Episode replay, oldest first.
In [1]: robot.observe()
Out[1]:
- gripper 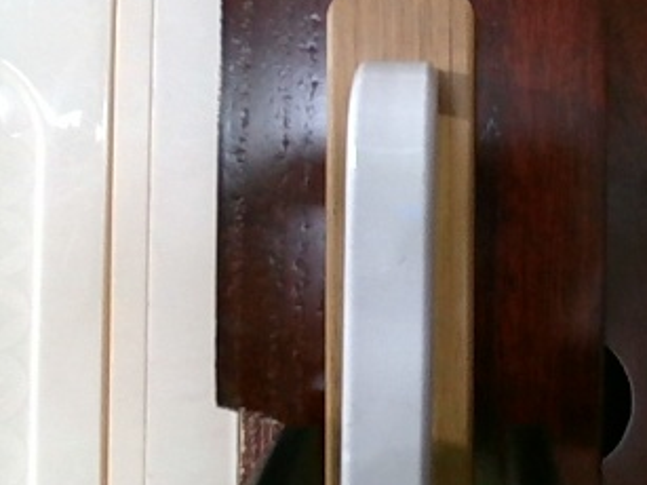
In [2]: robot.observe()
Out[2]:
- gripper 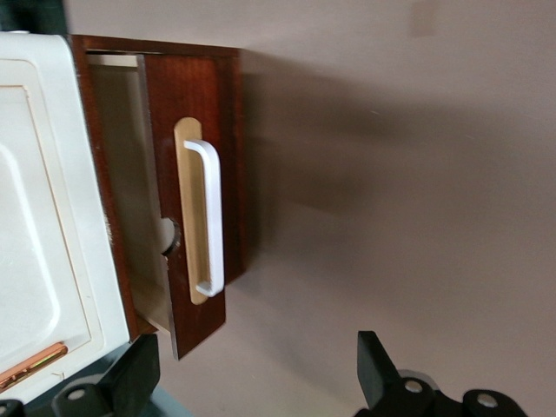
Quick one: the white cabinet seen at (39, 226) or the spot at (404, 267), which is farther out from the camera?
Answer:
That would be the spot at (404, 267).
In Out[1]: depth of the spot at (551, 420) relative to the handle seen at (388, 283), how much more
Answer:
Depth difference is 1.2 in.
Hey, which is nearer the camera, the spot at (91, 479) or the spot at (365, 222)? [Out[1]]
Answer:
The spot at (365, 222) is closer.
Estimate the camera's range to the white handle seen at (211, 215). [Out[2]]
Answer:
Its depth is about 14.5 in.
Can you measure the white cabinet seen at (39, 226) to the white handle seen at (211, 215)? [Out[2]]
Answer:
roughly 6.2 in
